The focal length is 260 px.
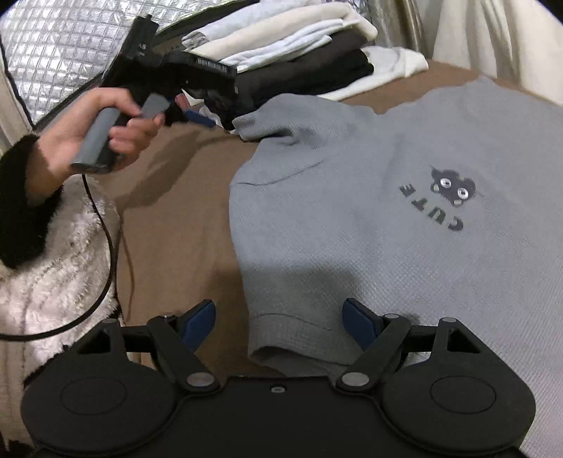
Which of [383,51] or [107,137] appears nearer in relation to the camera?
[107,137]

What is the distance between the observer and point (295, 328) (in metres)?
0.152

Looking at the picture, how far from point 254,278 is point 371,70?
0.532m

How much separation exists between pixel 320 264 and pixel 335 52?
452mm

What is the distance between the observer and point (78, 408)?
3.7cm

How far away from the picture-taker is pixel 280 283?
180 millimetres

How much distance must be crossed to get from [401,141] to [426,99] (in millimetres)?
166

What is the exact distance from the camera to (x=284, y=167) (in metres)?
0.272

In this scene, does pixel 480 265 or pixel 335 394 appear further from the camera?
pixel 480 265

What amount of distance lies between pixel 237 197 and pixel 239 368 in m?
0.166

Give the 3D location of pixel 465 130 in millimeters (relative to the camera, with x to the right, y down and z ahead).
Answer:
(249, -151, 244)

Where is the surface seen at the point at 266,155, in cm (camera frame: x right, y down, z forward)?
(-0.9, -11.0, 29.9)

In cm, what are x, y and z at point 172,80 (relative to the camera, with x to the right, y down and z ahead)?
(-11.3, -18.4, 23.1)

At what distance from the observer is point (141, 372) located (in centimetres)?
5.5

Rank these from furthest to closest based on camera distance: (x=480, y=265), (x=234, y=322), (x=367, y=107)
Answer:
(x=367, y=107), (x=234, y=322), (x=480, y=265)

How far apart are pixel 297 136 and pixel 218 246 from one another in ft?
0.558

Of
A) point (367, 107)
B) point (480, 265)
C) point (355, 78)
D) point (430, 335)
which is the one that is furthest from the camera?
point (355, 78)

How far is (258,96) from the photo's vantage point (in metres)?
0.392

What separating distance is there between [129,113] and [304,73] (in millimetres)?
326

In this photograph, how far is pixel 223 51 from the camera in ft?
1.115

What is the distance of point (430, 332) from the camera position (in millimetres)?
80

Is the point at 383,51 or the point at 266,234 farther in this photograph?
the point at 383,51

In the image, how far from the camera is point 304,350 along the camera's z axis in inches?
5.62
